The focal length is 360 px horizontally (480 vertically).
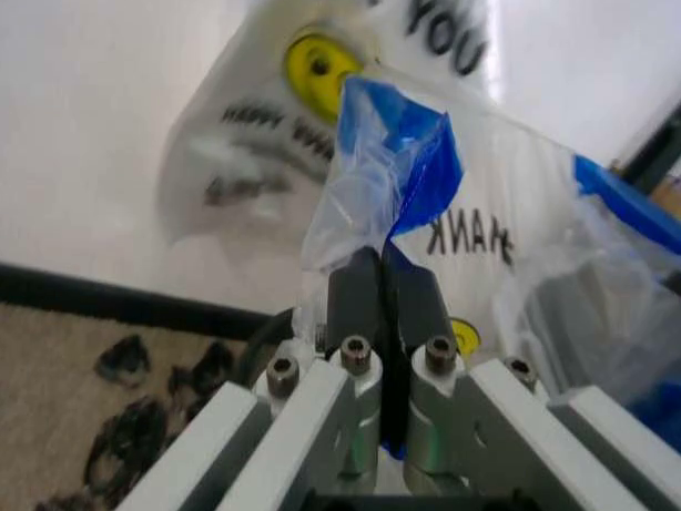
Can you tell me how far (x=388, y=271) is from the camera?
0.388 ft

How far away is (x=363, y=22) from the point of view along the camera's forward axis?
0.35m

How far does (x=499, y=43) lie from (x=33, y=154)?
1.708 ft

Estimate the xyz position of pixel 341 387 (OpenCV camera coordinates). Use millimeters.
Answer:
(0, 20, 73)

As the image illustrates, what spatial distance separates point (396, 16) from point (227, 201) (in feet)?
0.74

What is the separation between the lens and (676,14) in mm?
474

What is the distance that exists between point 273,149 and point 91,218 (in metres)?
0.22

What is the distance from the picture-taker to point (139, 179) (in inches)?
16.18

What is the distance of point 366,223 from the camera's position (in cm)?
13.4

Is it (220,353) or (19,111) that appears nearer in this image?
(19,111)

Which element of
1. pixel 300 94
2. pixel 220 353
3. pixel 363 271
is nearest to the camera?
pixel 363 271

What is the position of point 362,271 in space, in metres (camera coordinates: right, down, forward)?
(0.007, 0.004, 0.117)

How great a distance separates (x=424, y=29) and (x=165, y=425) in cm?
46.9

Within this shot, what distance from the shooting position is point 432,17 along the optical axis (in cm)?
34.7

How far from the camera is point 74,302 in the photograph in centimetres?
47.5

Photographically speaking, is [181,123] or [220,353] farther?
[220,353]

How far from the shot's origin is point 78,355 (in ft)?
1.52

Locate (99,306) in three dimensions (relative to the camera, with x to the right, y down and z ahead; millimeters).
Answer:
(-327, 52, 490)

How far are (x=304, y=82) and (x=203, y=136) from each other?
0.11 metres

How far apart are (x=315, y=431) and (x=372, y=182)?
0.09 metres

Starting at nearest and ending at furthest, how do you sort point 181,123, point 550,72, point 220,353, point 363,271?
point 363,271 < point 181,123 < point 550,72 < point 220,353

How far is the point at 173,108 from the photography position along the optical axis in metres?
0.38
